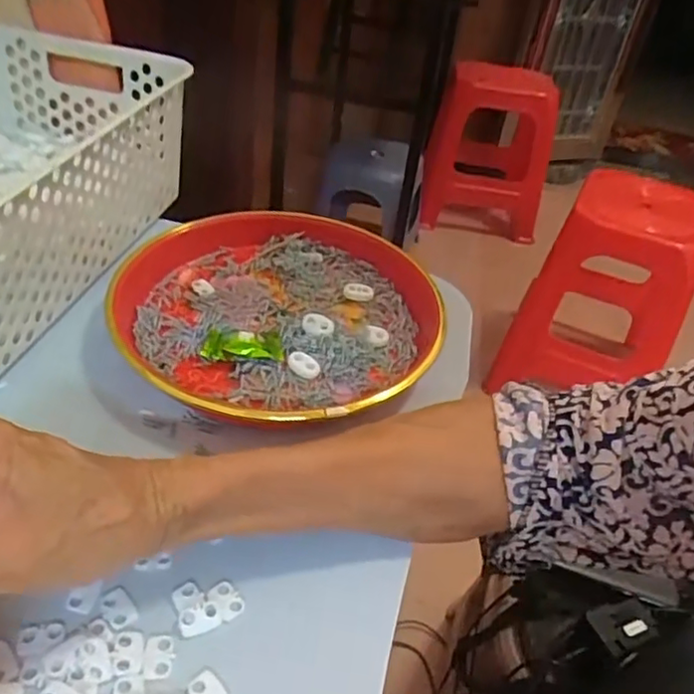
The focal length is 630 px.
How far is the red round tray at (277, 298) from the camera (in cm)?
43.4
